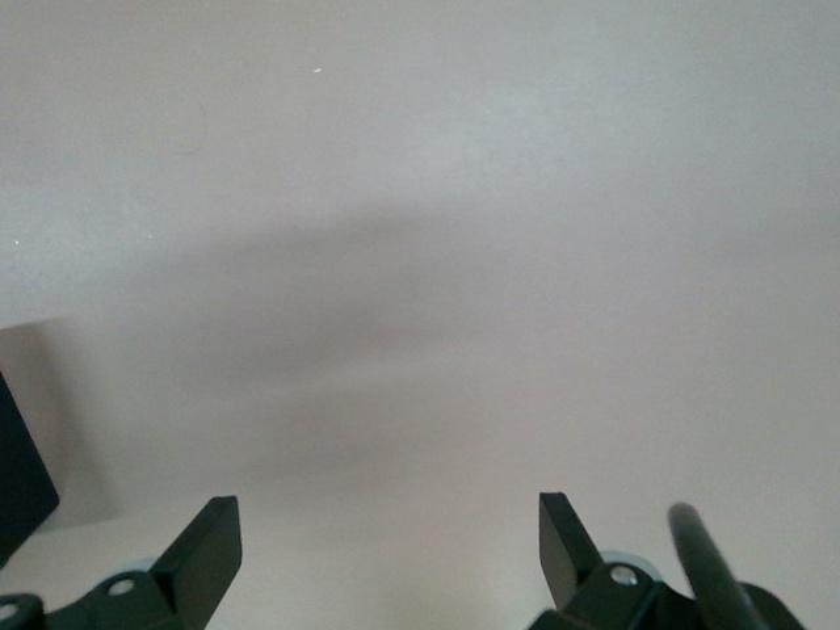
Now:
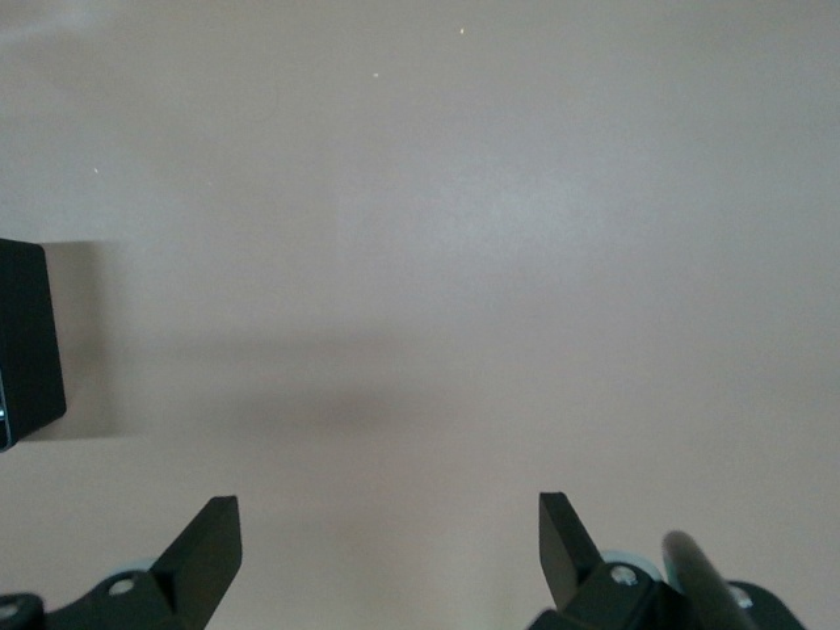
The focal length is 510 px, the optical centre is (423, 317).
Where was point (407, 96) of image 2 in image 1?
[360, 92]
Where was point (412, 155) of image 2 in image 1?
[379, 164]
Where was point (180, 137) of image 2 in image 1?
[102, 188]
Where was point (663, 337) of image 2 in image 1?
[703, 329]
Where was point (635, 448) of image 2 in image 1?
[681, 451]
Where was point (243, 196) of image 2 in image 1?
[191, 245]
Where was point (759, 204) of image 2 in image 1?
[811, 154]
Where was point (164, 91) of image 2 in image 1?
[69, 135]
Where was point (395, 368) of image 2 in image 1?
[402, 407]
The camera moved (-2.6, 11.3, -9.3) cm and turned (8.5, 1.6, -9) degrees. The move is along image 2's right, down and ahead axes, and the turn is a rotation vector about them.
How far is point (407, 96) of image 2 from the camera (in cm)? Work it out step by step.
Match in image 1: (360, 92)
Lens distortion: small
With the camera's turn undone = (360, 92) rotated by (-8.5, -1.6, 9) degrees = (378, 169)
Shift in y = 169 - 96 = 73 px
Pixels from centre = 169 - 317 = -148 px
Depth = (focal length · move down - pixels from centre · move ahead) / shift = (510 · 11.3 - (-148) · (-9.3)) / 73 = (5763 - 1376.4) / 73 = 4386.6 / 73 = 60.1 cm
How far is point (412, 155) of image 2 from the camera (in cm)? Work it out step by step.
Match in image 1: (379, 164)
Lens distortion: small
With the camera's turn undone = (379, 164) rotated by (-8.5, -1.6, 9) degrees = (384, 237)
Shift in y = 237 - 155 = 82 px
Pixels from centre = 237 - 317 = -80 px
Depth = (focal length · move down - pixels from centre · move ahead) / shift = (510 · 11.3 - (-80) · (-9.3)) / 82 = (5763 - 744) / 82 = 5019 / 82 = 61.2 cm
